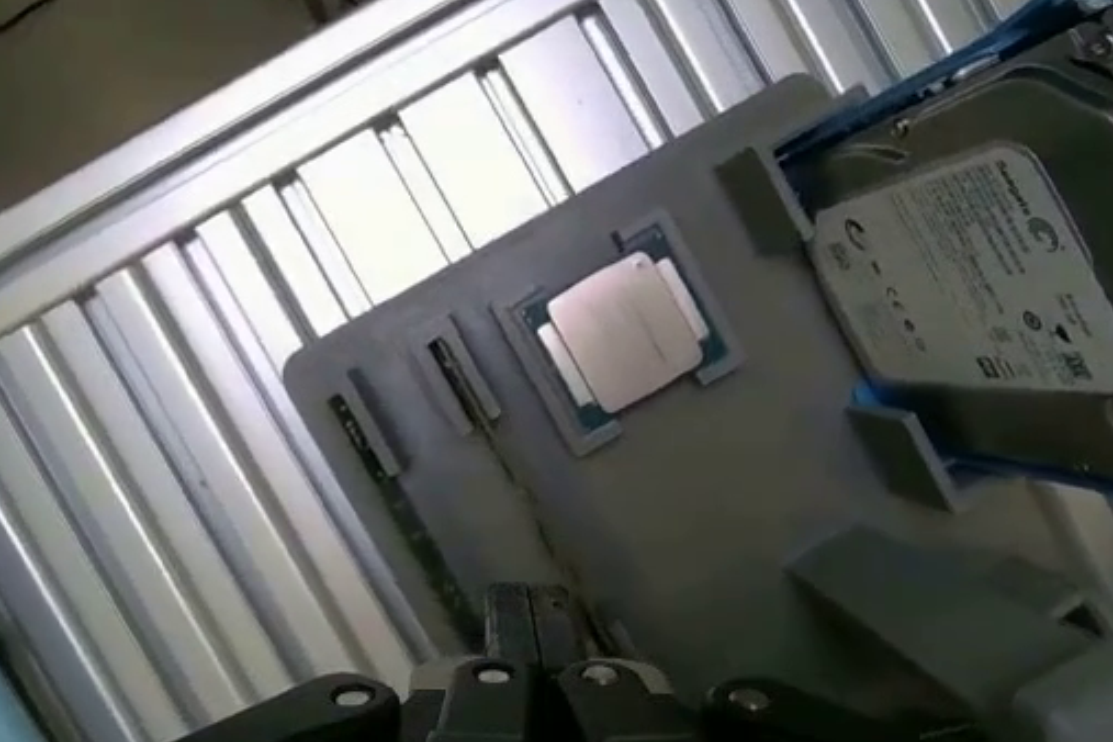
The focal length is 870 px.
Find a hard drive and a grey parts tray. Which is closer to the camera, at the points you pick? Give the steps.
Hard drive: at (986, 249), depth ≈ 19.5 cm
Grey parts tray: at (670, 506), depth ≈ 28.9 cm
Compare the depths: 19.5 < 28.9
Closer: hard drive
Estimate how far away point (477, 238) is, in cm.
29.7
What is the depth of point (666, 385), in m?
0.289
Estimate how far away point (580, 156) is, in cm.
29.6
